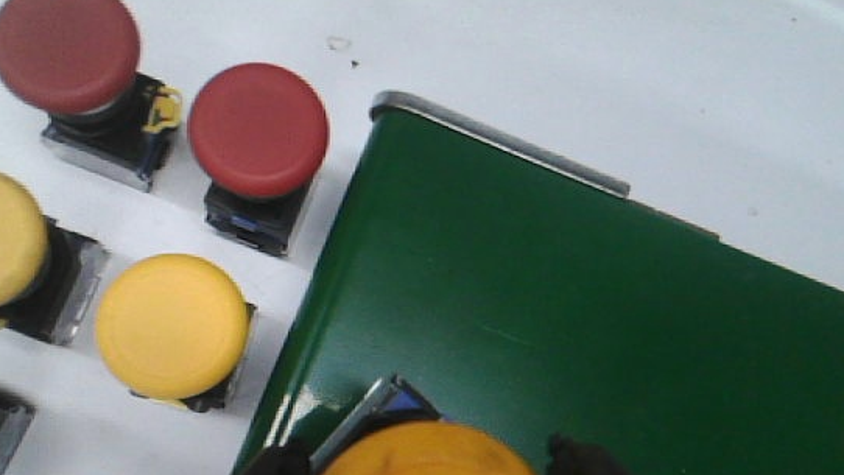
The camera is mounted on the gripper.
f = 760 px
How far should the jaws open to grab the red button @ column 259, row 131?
~37 mm

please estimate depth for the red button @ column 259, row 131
~211 mm

